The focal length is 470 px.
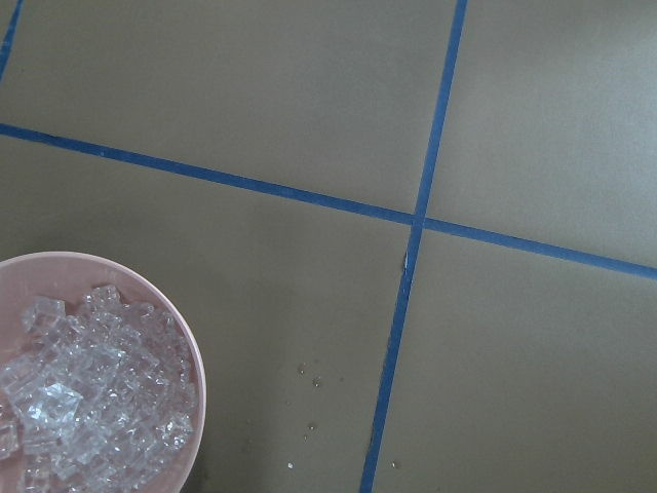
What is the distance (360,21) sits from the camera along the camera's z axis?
1.493 ft

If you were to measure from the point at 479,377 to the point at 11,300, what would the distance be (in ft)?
1.259

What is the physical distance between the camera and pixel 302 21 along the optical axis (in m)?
0.452

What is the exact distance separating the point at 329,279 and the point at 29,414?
25.2cm

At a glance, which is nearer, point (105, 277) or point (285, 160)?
point (105, 277)

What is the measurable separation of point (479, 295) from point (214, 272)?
23.8 cm

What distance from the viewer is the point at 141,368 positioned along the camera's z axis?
368 mm

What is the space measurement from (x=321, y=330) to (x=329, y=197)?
0.119 m

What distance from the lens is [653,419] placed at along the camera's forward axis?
420mm

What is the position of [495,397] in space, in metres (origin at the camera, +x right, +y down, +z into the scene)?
(0.146, 0.134, 0.415)

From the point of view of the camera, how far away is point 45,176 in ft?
1.378

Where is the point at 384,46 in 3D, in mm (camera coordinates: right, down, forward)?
(53, -189, 453)

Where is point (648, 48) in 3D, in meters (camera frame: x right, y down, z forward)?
(0.317, -0.195, 0.467)

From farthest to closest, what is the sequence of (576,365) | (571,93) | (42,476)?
1. (571,93)
2. (576,365)
3. (42,476)

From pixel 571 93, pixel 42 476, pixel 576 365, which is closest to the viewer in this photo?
pixel 42 476

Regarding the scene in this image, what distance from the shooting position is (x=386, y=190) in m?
0.435

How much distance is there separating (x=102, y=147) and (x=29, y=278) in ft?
0.455

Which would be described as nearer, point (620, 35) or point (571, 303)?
point (571, 303)

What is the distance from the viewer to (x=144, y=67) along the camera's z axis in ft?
1.437

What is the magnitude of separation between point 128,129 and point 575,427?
0.479 meters

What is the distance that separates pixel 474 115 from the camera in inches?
17.65

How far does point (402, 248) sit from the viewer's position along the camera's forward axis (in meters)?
0.428

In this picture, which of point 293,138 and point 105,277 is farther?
point 293,138
